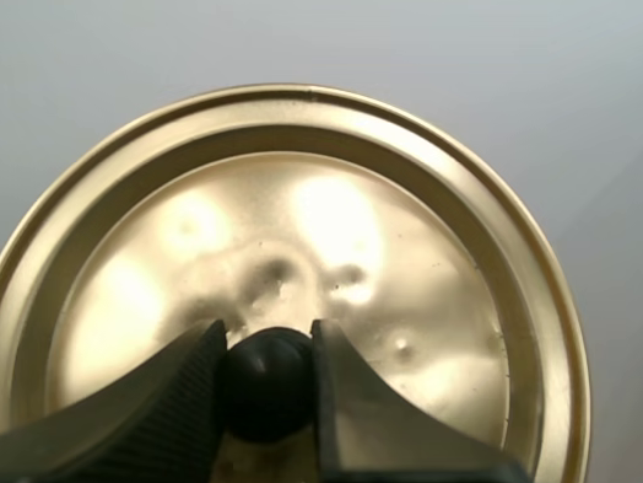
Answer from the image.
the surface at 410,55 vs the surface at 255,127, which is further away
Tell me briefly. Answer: The surface at 410,55, by depth.
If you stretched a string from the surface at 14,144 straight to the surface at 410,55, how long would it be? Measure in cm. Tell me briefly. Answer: Around 35.7 cm.
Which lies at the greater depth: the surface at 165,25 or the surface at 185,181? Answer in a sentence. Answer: The surface at 165,25 is deeper.
